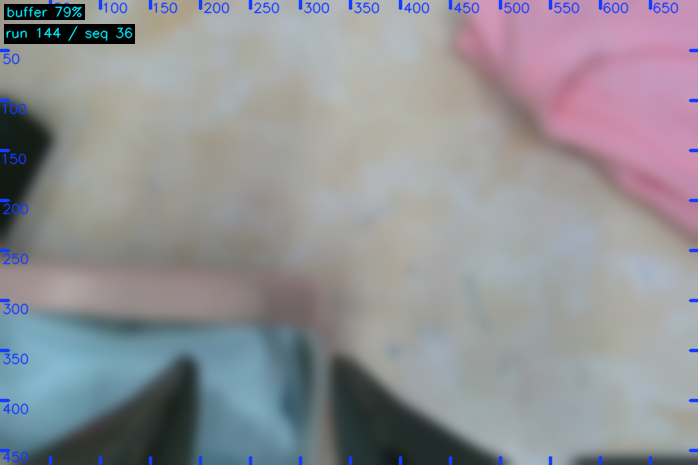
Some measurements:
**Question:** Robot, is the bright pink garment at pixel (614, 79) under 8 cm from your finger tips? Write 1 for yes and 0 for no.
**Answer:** 0

